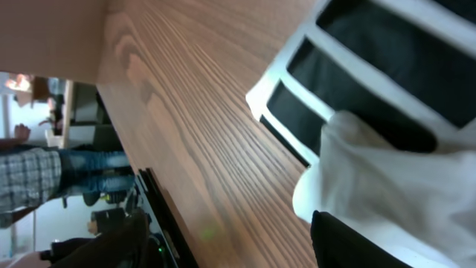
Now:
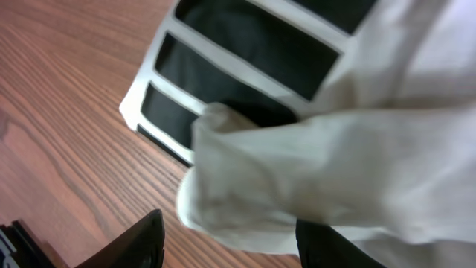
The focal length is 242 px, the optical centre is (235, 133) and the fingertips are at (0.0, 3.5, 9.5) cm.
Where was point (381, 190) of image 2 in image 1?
out of view
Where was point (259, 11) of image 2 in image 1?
[413, 29]
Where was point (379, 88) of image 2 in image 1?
out of view
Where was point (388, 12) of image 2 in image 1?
out of view
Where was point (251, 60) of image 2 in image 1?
[394, 77]
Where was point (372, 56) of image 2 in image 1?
out of view
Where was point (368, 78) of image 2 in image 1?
out of view
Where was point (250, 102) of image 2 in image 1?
[383, 116]
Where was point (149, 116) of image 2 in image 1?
[273, 110]
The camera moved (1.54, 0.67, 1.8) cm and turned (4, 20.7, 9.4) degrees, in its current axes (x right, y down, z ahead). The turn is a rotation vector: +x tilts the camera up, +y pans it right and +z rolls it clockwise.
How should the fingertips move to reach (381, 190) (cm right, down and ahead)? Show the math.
Same point in image 1: out of view, so can't triangulate
Estimated depth ≈ 7.8 cm
Right of the camera = (x - centre x) · depth / focal length = (381 - 235) · 7.8 / 242 = 4.7 cm
Down from the camera = (y - centre y) · depth / focal length = (190 - 133) · 7.8 / 242 = 1.8 cm
From the fingertips = (right, down, depth) - fingertips = (4.7, 1.8, 7.8) - (0.0, 3.5, 9.5) = (4.7, -1.7, -1.7) cm
Between the fingers? no
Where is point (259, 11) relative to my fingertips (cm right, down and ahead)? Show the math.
Same point in image 1: (413, 29)
Lens distortion: small
Corrected for the turn = (413, 29) rotated by (-4, -20.7, -9.4) degrees = (287, 46)
Disparity in y = 46 - 11 = 35 px
Pixels from centre = 46 - 133 = -87 px
Depth = (focal length · move down - pixels from centre · move ahead) / disparity = (242 · 0.67 - (-87) · 1.8) / 35 = (162.14 - (-156.6)) / 35 = 318.74 / 35 = 9.1 cm
Right of the camera = (x - centre x) · depth / focal length = (259 - 235) · 9.1 / 242 = 0.9 cm
Down from the camera = (y - centre y) · depth / focal length = (11 - 133) · 9.1 / 242 = -4.6 cm
From the fingertips = (right, down, depth) - fingertips = (0.9, -4.6, 9.1) - (0.0, 3.5, 9.5) = (0.9, -8.1, -0.4) cm
Between the fingers? no
